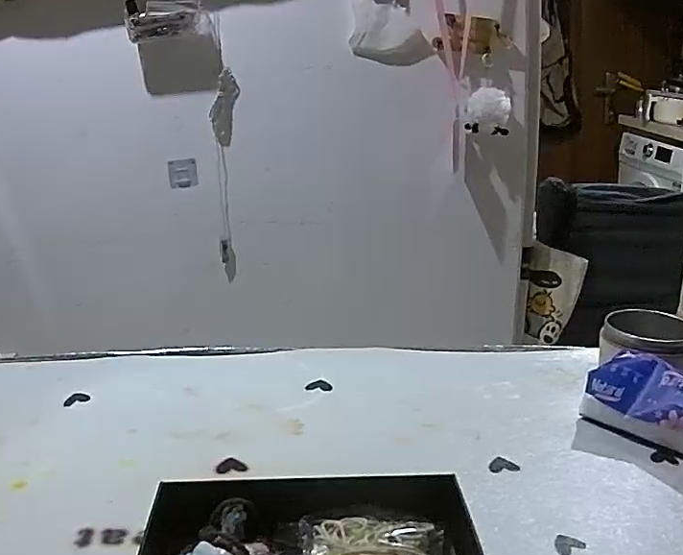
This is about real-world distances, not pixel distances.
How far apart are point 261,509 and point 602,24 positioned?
11.193 feet

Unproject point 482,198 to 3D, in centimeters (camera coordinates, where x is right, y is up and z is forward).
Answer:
(27.7, 16.2, 139.2)

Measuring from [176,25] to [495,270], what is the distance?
781 mm

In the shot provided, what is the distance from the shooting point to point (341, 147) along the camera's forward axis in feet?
4.45

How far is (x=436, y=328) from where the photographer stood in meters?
1.46

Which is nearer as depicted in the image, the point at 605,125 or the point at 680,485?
the point at 680,485

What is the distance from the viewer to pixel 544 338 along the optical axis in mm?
1519

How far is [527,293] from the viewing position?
1506 millimetres

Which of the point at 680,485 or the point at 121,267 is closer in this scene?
the point at 680,485

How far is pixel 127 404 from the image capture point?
2.287ft

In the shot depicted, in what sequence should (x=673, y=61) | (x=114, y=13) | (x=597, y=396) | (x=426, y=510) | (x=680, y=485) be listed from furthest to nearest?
(x=673, y=61) → (x=114, y=13) → (x=597, y=396) → (x=680, y=485) → (x=426, y=510)

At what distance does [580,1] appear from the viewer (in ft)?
10.50

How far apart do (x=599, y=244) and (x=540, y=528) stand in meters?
1.08

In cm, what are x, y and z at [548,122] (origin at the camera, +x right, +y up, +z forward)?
(99.3, 78.2, 333.0)

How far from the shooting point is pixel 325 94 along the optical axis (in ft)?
4.34

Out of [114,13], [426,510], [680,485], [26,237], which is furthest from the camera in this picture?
[26,237]

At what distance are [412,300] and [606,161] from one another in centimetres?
234.5

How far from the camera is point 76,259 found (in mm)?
1395

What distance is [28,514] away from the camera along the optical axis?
51.4 cm

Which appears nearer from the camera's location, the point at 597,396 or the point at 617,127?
the point at 597,396

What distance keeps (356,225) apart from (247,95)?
1.073 ft

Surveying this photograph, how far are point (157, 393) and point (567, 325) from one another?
1.04 meters

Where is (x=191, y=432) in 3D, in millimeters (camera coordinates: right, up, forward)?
(-140, -142, 644)
